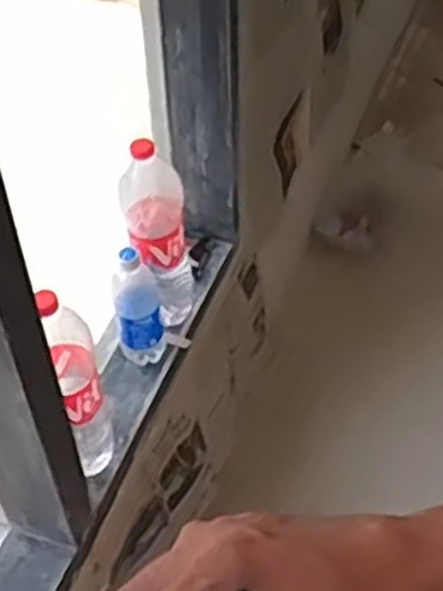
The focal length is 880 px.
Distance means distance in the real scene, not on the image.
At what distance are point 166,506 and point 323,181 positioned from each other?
0.848 metres

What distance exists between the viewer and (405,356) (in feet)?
6.850

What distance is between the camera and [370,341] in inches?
81.60

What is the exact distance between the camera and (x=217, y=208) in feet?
4.512

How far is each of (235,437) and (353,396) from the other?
29.6 centimetres

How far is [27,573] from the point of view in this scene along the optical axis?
1056mm

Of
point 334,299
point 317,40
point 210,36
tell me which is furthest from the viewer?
point 334,299

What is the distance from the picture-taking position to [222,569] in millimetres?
314

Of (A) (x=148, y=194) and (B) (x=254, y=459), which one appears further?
(B) (x=254, y=459)

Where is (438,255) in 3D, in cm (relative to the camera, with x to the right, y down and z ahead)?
(48.1, -8.7, 201.1)

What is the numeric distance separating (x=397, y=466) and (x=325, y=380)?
28.4cm

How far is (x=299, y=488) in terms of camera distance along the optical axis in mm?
2152

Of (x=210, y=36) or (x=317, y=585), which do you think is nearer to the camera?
(x=317, y=585)

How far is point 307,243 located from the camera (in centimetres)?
196.1

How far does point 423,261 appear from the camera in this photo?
2015mm

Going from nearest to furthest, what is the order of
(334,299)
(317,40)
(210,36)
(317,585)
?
(317,585) < (210,36) < (317,40) < (334,299)

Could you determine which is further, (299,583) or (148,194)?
(148,194)

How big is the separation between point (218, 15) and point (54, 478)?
61.5 centimetres

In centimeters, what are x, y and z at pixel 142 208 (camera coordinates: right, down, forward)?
(-10.8, -11.7, 118.7)

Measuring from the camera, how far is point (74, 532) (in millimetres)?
1049

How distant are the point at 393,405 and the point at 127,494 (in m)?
1.046

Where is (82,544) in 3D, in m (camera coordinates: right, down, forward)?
(-0.173, 0.311, 1.076)

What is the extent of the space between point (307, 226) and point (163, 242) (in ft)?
2.614
